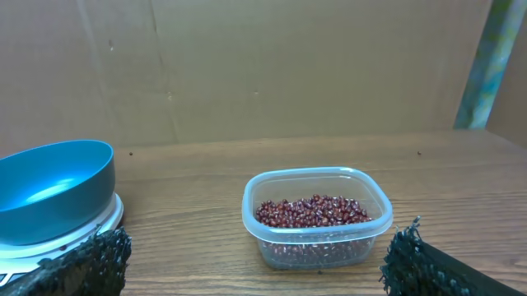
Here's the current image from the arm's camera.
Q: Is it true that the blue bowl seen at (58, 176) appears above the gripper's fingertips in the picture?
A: yes
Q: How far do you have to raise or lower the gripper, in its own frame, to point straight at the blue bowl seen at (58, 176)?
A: down by 13.6 centimetres
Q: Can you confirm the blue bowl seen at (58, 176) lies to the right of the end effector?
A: no
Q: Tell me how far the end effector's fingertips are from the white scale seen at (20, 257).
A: 35.1 centimetres
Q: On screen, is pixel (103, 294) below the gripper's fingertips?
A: yes
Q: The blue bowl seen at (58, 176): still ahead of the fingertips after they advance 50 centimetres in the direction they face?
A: no
